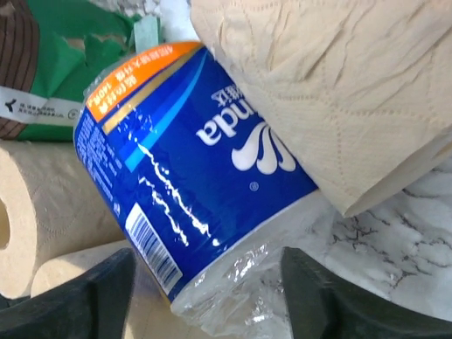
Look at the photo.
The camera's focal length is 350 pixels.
Suppose a grasp at the current spot misses the tan-brown paper towel roll @ (374, 89). Seen from the camera, which side of the tan-brown paper towel roll @ (374, 89) did the empty grasp land on, left or right?
left
If this image were displayed normally, would the tan-brown paper towel roll @ (374, 89) show up on the right or left half?
right
